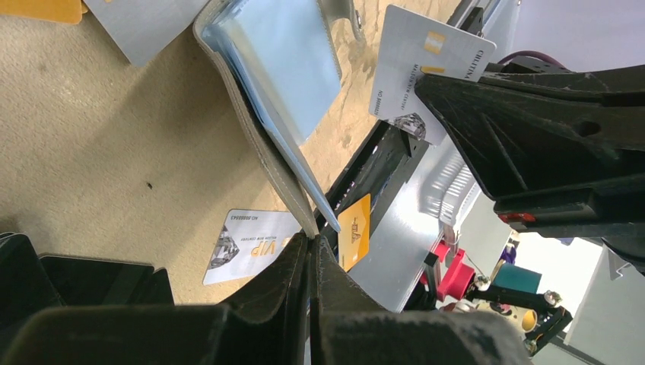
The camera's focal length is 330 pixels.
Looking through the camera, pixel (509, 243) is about 255 centimeters away.
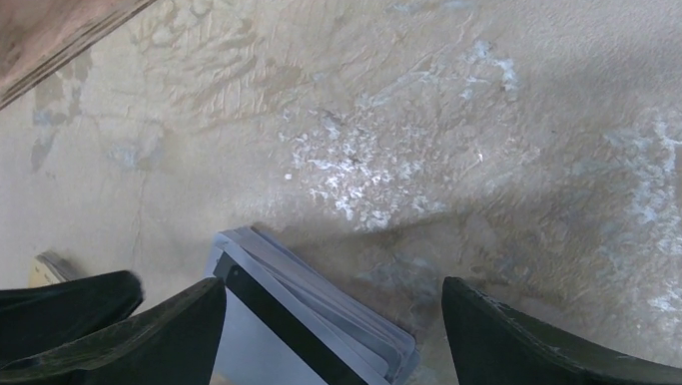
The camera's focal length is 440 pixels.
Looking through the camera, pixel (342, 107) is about 16 centimeters away.
